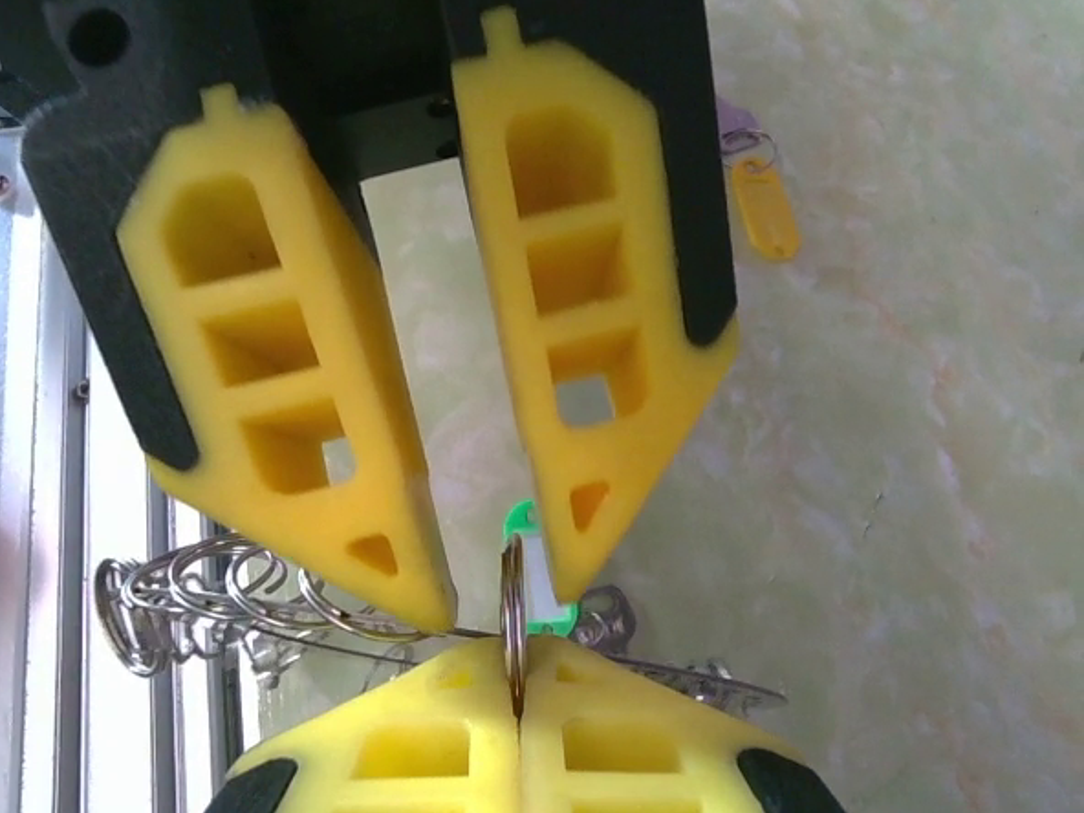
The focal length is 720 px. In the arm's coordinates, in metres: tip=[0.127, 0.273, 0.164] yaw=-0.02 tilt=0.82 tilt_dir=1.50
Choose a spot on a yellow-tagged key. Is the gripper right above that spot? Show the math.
Yellow-tagged key: at (764, 204)
Going straight down, the gripper lands at: (494, 683)
Offset right in the image: about 0.116 m
Offset up in the image: about 0.185 m
Image right, in the arm's axes = (cos(yaw), sin(yaw)) = (cos(-0.02), sin(-0.02)) = (1.000, -0.020)
Image up, in the arm's axes = (-sin(yaw), cos(yaw)) = (0.020, 1.000)
Move = offset right * image right + offset up * image up = 0.116 * (1.000, -0.020) + 0.185 * (0.020, 1.000) = (0.120, 0.183) m
Goal = tip + move = (0.127, 0.273) + (0.120, 0.183) = (0.247, 0.456) m
Distance to move = sqrt(0.120^2 + 0.183^2) = 0.219 m
Lined up (within 0.02 m)? 0.219 >= 0.02, so no
